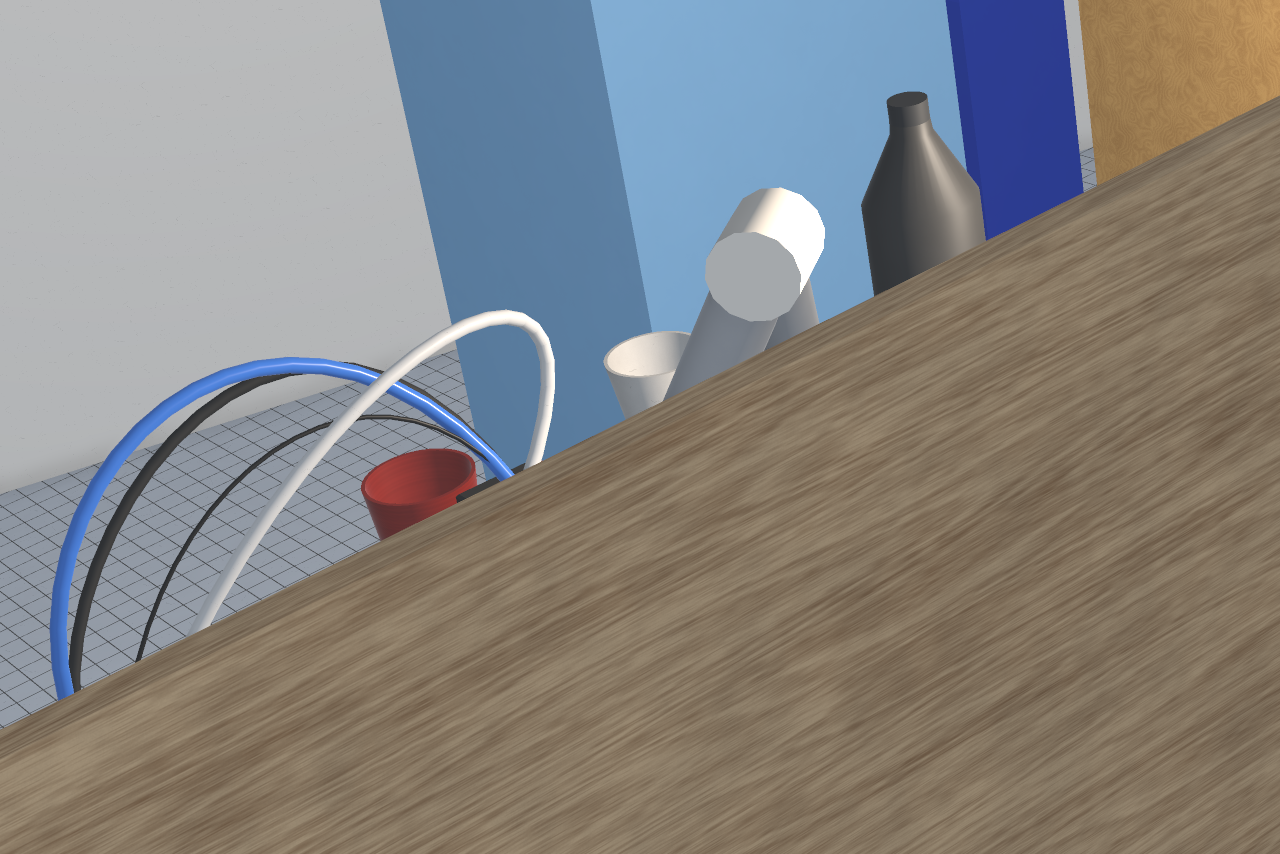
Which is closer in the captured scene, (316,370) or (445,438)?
(316,370)

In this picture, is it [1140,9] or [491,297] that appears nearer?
[1140,9]

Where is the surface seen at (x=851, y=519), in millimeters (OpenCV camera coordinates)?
(97, 43, 1275)

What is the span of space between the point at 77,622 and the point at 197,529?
10.0cm

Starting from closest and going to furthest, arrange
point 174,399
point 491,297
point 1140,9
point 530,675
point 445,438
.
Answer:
point 530,675, point 174,399, point 1140,9, point 491,297, point 445,438

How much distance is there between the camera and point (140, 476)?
73.02 inches

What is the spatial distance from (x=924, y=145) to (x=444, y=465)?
0.43m

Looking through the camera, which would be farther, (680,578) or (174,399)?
(174,399)

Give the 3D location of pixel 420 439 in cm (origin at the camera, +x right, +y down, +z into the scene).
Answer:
(-34.7, 2.0, 436.7)

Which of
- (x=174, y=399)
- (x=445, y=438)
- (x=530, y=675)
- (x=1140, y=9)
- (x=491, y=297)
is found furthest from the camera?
(x=445, y=438)

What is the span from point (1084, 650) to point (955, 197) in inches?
26.42

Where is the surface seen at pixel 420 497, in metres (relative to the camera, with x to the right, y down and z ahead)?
(-0.166, 0.053, 2.092)

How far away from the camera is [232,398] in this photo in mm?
1879

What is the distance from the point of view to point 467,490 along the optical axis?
6.536 feet

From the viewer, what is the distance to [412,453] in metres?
2.08

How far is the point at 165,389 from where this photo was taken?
176.57 inches

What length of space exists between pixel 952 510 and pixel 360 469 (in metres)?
3.05

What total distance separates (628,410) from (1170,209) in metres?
0.95

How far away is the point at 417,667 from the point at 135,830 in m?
0.14

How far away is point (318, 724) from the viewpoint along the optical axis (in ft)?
3.69

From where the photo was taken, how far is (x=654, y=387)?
222.2cm

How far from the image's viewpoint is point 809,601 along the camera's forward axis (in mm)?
1274

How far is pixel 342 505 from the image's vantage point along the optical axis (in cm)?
421.1
